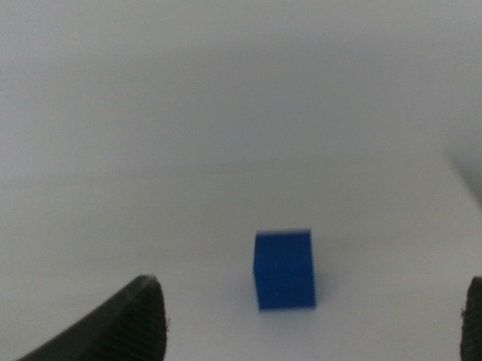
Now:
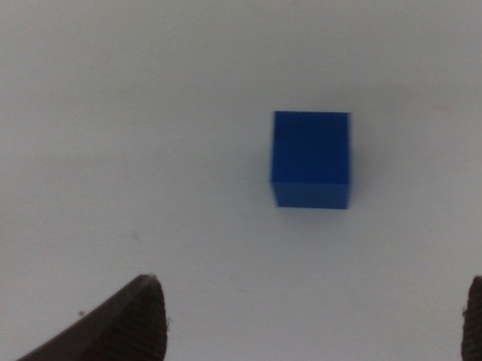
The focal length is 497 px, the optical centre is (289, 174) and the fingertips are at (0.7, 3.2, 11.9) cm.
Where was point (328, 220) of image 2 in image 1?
[300, 318]
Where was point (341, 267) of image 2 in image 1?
[314, 349]
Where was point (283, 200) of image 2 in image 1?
[263, 301]
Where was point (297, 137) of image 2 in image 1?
[273, 248]
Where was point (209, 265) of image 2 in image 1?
[200, 356]
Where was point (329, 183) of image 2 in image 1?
[300, 273]
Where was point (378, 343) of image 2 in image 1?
out of view
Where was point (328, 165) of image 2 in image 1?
[297, 262]
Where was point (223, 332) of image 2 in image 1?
out of view
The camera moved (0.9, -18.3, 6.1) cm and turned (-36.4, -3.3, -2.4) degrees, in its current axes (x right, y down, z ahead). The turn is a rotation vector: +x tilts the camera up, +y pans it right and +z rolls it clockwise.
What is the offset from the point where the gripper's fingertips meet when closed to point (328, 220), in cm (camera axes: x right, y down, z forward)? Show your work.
Match in image 1: (300, 318)
Lens distortion: small
Without the rotation = (300, 318) rotated by (36.4, 3.3, 2.4) degrees = (331, -8)
Parallax in y = -8 - 220 = -228 px
Pixels from centre = -8 - 174 = -182 px
Depth = (focal length × move down - pixels from centre × move ahead) / parallax = (497 × (-18.3) - (-182) × 6.1) / (-228) = (-9095.1 - (-1110.2)) / (-228) = -7984.9 / (-228) = 35.0 cm
Right of the camera = (x - centre x) × depth / focal length = (328 - 289) × 35.0 / 497 = 2.7 cm
Down from the camera = (y - centre y) × depth / focal length = (220 - 174) × 35.0 / 497 = 3.2 cm
From the fingertips = (right, down, depth) - fingertips = (2.7, 3.2, 35.0) - (0.7, 3.2, 11.9) = (2.0, 0.0, 23.1) cm
If I closed now, would that point be between the fingertips? no
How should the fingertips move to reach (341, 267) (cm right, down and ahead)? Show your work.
Match in image 1: (314, 349)
Lens distortion: small
Without the rotation = (314, 349) rotated by (36.4, 3.3, 2.4) degrees = (343, 24)
Parallax in y = 24 - 267 = -243 px
Pixels from centre = 24 - 174 = -150 px
Depth = (focal length × move down - pixels from centre × move ahead) / parallax = (497 × (-18.3) - (-150) × 6.1) / (-243) = (-9095.1 - (-915)) / (-243) = -8180.1 / (-243) = 33.7 cm
Right of the camera = (x - centre x) × depth / focal length = (341 - 289) × 33.7 / 497 = 3.5 cm
Down from the camera = (y - centre y) × depth / focal length = (267 - 174) × 33.7 / 497 = 6.3 cm
From the fingertips = (right, down, depth) - fingertips = (3.5, 6.3, 33.7) - (0.7, 3.2, 11.9) = (2.8, 3.1, 21.8) cm
If I closed now, would that point be between the fingertips? no
